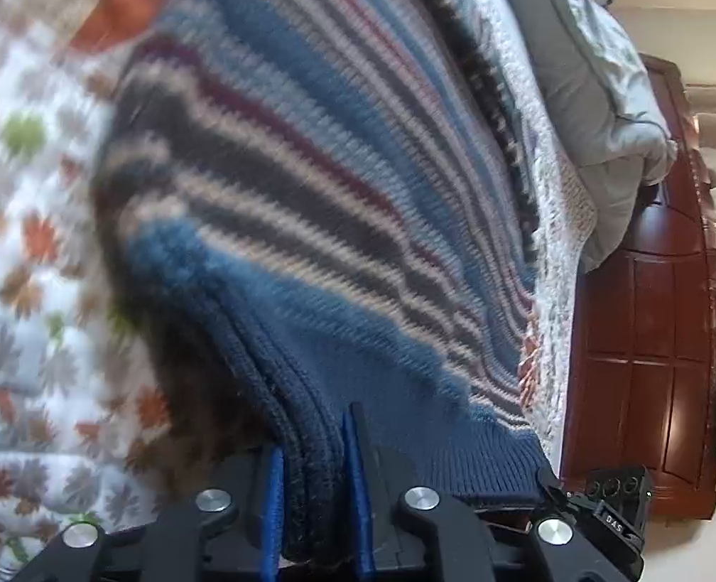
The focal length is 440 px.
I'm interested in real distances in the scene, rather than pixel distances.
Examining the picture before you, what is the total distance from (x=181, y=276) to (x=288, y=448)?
0.172 ft

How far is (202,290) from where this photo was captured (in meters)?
0.109

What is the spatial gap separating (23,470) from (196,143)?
0.116 metres

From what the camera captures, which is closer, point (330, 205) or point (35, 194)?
point (35, 194)

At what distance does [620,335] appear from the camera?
118.1cm

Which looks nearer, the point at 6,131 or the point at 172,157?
the point at 6,131

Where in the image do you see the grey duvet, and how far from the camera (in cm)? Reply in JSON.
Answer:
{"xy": [564, 34], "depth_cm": 81.0}

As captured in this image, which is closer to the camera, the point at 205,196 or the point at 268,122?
the point at 205,196

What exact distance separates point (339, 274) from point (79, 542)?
0.528 ft

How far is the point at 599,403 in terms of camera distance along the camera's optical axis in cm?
114.0

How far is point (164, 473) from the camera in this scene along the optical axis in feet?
0.408

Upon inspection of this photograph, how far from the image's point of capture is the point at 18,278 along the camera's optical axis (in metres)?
0.088

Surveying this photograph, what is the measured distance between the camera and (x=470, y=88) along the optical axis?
0.371 m

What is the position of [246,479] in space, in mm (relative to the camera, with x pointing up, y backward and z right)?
(-40, -85, -23)

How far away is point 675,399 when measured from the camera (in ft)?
3.420

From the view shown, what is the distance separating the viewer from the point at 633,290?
3.962 feet

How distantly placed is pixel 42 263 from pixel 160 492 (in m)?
0.082

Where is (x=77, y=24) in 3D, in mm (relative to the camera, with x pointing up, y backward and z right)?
(85, -96, -84)

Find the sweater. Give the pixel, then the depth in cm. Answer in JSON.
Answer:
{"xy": [315, 190], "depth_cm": 18.7}
